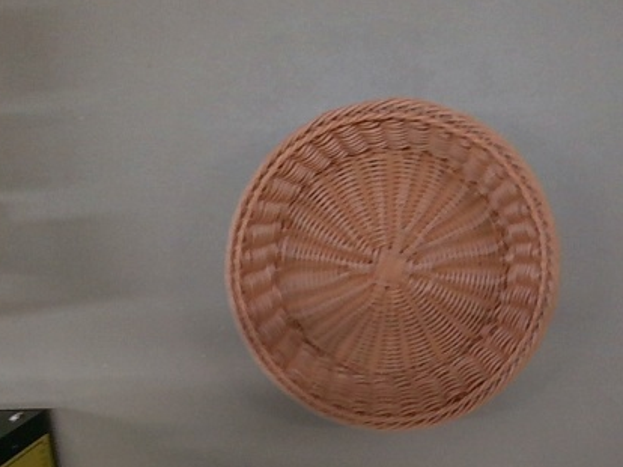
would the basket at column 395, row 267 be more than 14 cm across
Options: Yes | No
Yes
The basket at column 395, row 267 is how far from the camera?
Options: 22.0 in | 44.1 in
22.0 in
